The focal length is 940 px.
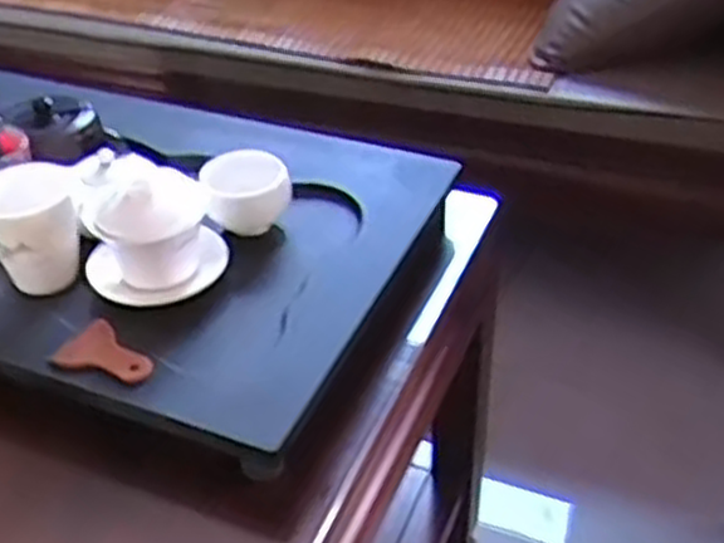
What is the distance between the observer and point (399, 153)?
872 mm

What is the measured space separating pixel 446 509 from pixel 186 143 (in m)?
0.54

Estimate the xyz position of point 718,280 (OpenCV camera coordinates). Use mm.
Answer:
(564, 15, 1493)

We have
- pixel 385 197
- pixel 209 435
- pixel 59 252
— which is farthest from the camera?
pixel 385 197

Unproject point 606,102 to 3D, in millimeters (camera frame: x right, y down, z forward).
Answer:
(339, -235, 1304)

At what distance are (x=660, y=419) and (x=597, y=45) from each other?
0.54 m

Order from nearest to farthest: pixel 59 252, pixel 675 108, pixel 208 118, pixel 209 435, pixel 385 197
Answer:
pixel 209 435, pixel 59 252, pixel 385 197, pixel 208 118, pixel 675 108

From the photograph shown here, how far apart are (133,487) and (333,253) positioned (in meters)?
0.24

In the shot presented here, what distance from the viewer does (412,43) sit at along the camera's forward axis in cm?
138.4

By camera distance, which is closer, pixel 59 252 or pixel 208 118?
pixel 59 252

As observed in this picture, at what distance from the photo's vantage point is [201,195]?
2.497ft

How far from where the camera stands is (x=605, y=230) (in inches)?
58.35

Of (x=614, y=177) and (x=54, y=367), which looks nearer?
(x=54, y=367)

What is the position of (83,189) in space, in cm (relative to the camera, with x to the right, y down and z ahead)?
(-22.9, -6.8, 76.4)

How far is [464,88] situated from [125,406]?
2.599 feet

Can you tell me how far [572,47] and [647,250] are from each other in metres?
0.36

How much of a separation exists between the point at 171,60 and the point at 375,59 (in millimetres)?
303

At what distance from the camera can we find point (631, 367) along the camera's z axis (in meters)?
1.30

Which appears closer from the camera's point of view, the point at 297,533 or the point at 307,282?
the point at 297,533

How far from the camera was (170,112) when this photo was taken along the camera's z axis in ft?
3.05

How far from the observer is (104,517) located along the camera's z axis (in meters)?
0.72

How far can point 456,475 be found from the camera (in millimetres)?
1127

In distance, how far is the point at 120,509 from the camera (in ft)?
2.35
